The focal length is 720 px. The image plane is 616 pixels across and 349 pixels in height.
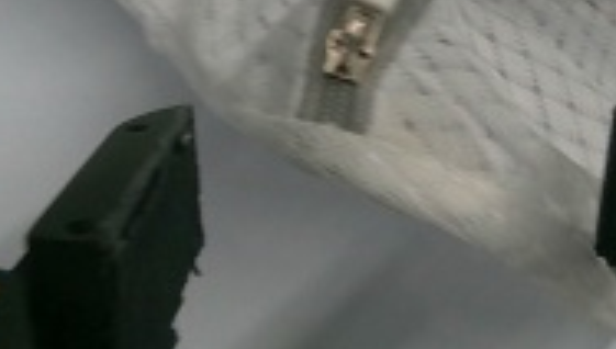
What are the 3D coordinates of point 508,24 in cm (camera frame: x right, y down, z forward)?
(4.7, -3.5, 16.2)

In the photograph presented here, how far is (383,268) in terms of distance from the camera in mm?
152

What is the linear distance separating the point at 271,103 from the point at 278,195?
4.8cm

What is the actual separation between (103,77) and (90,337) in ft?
0.356

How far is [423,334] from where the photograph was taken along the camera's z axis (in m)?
0.147

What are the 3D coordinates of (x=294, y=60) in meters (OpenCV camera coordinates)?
(-0.002, -0.018, 0.114)

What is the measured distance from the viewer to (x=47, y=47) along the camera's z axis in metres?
0.169

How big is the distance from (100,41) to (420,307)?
97mm

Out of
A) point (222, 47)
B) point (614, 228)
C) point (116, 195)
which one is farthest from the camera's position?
point (222, 47)

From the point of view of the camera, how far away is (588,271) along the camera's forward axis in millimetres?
109

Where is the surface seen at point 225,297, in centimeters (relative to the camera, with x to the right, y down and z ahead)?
(-1.6, 2.4, 14.6)

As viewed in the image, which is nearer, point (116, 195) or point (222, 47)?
point (116, 195)

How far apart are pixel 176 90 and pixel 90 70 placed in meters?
0.020

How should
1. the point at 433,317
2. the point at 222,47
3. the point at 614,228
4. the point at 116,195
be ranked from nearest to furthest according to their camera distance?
the point at 116,195 < the point at 614,228 < the point at 222,47 < the point at 433,317

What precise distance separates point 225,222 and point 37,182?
40mm

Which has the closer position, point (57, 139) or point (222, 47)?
point (222, 47)

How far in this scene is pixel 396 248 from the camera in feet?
0.507

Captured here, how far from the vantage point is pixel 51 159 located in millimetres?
156

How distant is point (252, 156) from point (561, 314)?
76mm

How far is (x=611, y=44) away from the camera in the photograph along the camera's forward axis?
0.176m

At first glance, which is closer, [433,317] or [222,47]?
[222,47]

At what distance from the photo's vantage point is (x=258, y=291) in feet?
0.480

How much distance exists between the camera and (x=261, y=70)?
0.114m
